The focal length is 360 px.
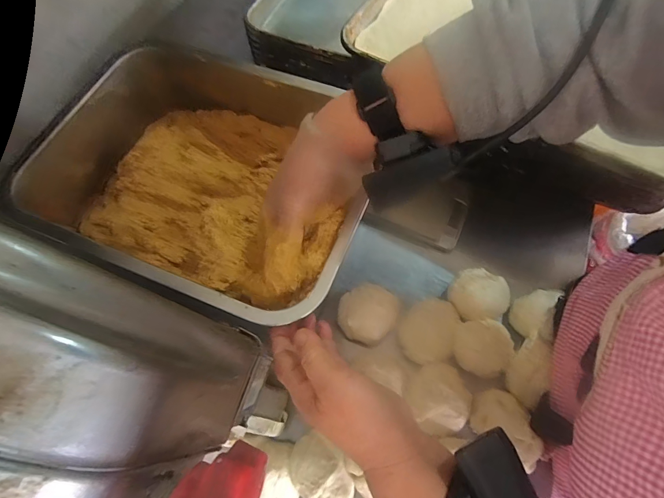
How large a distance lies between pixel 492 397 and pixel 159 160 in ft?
1.550

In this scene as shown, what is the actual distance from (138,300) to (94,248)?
227 mm

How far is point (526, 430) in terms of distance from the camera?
344mm

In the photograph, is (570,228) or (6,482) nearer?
(6,482)

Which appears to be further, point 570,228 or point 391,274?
point 570,228

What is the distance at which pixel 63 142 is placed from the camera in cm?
41.4

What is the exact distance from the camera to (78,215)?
44.5 cm

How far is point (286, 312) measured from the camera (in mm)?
303

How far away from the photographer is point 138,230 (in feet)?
1.312

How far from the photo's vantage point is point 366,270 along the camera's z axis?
1.535 feet

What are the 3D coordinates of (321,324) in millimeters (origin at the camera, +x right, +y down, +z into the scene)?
(-9, 71, 341)

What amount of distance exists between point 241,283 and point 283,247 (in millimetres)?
76

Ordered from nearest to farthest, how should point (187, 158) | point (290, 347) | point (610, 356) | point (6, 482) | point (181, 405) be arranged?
point (6, 482)
point (181, 405)
point (610, 356)
point (290, 347)
point (187, 158)

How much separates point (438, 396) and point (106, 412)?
0.339 meters

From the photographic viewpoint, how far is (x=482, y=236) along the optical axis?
0.583m

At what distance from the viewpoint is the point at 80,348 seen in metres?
0.096

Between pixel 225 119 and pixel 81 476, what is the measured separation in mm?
451

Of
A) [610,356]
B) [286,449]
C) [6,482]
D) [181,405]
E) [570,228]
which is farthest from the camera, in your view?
[570,228]

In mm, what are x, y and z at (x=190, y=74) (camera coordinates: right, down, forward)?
(-173, -214, 450)

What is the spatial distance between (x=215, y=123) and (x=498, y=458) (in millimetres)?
461

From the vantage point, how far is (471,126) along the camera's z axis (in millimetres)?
252

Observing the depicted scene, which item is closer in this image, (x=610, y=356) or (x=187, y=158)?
(x=610, y=356)

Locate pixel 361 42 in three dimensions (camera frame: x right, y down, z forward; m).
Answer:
(0.037, -0.256, 0.454)
